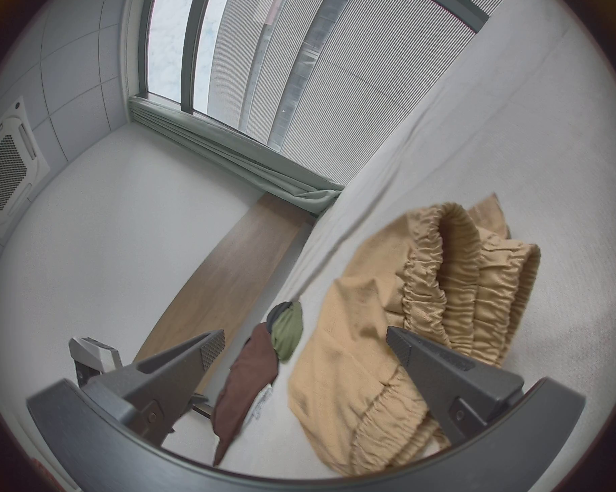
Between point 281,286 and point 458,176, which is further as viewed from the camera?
point 281,286

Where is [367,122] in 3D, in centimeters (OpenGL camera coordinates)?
(33.0, 67.5, -80.8)

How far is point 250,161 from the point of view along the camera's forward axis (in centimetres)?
114.5

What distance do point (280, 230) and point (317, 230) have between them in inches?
11.78

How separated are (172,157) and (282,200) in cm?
112.1

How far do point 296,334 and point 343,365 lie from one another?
9.74 inches

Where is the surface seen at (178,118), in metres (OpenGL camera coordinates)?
(-1.078, 1.063, -1.029)

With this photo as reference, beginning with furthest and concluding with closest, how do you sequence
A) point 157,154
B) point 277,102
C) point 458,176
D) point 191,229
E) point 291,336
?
point 157,154
point 191,229
point 277,102
point 291,336
point 458,176

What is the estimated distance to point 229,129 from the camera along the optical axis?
1.074m

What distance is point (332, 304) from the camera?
0.206 meters

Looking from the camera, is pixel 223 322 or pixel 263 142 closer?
pixel 223 322

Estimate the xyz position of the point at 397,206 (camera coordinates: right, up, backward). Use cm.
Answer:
(16.3, 7.2, -29.4)

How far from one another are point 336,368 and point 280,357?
273 mm

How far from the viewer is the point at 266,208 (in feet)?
4.103

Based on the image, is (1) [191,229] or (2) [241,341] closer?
(2) [241,341]

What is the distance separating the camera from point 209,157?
1187mm

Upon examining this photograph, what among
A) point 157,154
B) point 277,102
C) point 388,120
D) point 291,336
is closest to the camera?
point 291,336

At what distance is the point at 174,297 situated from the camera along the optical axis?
0.794 meters

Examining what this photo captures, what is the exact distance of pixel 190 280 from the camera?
0.852 m

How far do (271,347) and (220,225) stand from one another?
94.7 cm

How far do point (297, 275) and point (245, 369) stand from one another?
455 mm

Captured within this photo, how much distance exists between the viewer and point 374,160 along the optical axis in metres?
0.740

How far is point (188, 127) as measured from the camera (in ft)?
3.462
